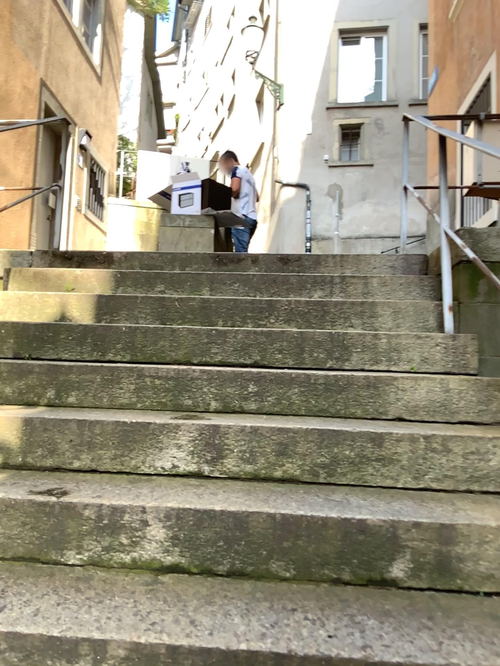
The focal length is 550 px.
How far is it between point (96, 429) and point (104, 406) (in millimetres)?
232

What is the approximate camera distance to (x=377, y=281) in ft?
9.43

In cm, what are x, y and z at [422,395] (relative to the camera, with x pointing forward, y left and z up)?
(199, -62, -23)

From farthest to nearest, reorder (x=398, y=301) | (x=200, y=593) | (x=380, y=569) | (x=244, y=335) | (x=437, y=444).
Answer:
1. (x=398, y=301)
2. (x=244, y=335)
3. (x=437, y=444)
4. (x=380, y=569)
5. (x=200, y=593)

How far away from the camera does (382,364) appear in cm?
220

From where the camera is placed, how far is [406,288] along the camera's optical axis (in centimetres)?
278

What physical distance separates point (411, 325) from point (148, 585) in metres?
1.65

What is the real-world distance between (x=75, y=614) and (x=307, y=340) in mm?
1493

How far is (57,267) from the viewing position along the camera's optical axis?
3.18 metres

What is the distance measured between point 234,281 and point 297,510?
5.74 feet

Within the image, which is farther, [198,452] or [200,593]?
[198,452]

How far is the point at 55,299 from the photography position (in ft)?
9.02

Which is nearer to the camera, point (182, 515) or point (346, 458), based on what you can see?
point (182, 515)

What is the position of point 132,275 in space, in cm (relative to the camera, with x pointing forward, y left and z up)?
(304, 65, 30)

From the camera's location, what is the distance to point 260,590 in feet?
4.15

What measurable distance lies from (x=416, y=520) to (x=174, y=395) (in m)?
0.99

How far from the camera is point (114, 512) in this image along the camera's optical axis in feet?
4.56

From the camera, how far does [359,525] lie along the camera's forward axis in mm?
1337

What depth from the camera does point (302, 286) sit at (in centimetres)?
287

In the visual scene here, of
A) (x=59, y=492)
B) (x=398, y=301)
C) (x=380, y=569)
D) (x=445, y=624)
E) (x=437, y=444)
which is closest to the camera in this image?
(x=445, y=624)

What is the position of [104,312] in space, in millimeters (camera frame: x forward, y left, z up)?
(2611, 694, 89)

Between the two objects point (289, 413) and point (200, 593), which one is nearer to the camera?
point (200, 593)

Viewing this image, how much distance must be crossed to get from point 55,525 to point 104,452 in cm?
34
